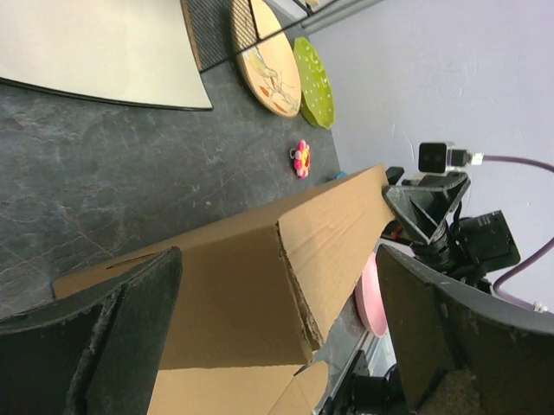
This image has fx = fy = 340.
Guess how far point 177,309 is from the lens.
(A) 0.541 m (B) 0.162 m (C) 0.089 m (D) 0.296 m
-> B
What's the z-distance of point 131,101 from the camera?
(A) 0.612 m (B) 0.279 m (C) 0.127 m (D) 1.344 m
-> B
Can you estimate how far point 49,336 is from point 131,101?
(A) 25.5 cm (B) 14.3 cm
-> A
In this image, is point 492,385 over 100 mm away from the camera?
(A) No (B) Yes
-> A
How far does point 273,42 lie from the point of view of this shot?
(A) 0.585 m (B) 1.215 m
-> A
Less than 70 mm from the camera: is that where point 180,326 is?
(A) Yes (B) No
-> B
